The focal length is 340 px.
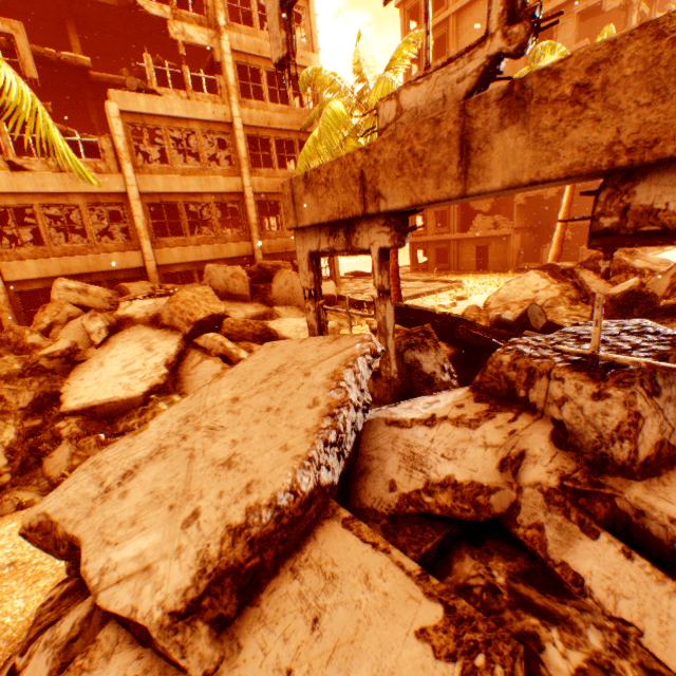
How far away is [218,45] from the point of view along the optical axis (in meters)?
15.0

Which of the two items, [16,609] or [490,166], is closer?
[490,166]

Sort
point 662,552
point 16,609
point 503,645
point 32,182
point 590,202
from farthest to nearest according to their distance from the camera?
point 590,202
point 32,182
point 16,609
point 662,552
point 503,645

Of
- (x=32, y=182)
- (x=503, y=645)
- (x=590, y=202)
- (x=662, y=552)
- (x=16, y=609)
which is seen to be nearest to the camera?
(x=503, y=645)

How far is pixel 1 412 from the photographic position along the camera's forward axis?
7570 millimetres

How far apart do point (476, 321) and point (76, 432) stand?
9400 mm

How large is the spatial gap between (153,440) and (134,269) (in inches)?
549

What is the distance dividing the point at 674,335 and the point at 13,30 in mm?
21328

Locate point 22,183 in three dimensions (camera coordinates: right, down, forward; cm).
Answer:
(-1123, -551, 1204)

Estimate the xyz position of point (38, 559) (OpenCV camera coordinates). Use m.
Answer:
(-3.75, 2.77, 4.23)

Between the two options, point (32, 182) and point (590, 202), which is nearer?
point (32, 182)

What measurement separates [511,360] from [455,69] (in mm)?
2355

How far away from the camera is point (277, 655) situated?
1772mm

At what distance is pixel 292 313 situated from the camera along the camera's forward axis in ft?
40.8

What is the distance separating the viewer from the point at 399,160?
10.3 feet

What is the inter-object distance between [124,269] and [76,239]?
311 inches

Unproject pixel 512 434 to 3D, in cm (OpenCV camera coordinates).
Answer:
(136, 75, 263)

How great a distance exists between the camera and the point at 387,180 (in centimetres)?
331

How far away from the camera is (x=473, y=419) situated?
2.83 meters

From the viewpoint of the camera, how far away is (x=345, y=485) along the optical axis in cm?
293

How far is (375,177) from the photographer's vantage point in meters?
3.43

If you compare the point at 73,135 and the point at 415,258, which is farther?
the point at 415,258

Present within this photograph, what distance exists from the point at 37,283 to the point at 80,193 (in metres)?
3.81
